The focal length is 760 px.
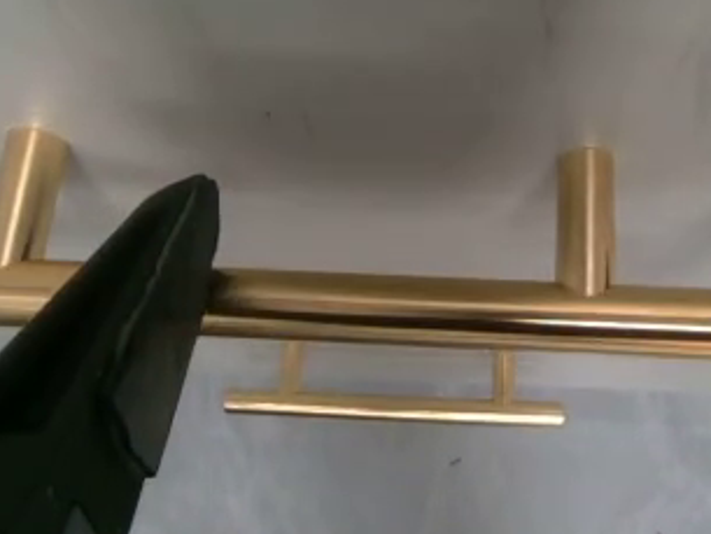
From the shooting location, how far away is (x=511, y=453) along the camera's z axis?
19.49 inches

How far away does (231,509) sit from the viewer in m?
0.51

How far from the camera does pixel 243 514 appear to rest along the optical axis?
1.668 ft

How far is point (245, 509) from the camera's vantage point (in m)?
0.51

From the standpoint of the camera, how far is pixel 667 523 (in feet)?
1.55

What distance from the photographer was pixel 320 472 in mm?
509

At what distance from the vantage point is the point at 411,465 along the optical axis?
19.75 inches

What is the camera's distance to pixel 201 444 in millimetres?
523

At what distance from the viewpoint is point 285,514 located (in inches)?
19.88
